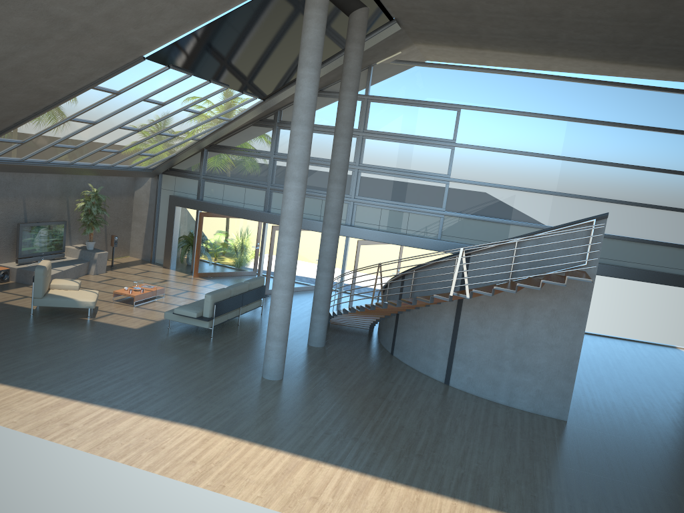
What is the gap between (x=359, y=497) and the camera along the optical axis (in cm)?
700

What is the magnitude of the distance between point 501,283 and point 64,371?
7.45m

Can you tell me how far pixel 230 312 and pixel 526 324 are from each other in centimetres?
627

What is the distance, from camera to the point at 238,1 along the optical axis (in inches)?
380

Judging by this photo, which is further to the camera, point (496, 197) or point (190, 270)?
point (190, 270)

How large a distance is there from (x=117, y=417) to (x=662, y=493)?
755 centimetres

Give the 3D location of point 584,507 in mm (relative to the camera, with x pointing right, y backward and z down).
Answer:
(3047, -7453, 3156)

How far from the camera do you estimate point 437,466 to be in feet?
26.3

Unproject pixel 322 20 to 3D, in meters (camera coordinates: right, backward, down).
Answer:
(-0.32, -9.50, -3.79)

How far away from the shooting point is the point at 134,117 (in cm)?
1309

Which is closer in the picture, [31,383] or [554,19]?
[31,383]

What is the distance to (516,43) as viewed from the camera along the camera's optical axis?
44.8ft

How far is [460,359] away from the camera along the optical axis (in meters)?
11.1

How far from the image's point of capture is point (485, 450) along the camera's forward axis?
869cm

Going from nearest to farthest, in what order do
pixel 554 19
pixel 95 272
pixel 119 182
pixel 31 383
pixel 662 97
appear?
pixel 31 383 → pixel 554 19 → pixel 662 97 → pixel 95 272 → pixel 119 182

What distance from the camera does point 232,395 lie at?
372 inches

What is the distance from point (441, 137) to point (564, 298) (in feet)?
21.7

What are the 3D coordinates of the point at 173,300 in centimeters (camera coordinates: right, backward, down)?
(-421, -1480, 109)

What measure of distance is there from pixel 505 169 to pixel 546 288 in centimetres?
574

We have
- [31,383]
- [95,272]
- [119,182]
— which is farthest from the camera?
[119,182]

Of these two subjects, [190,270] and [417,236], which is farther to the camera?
[190,270]

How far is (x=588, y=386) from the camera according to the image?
40.5 ft

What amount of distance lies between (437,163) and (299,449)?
950 cm
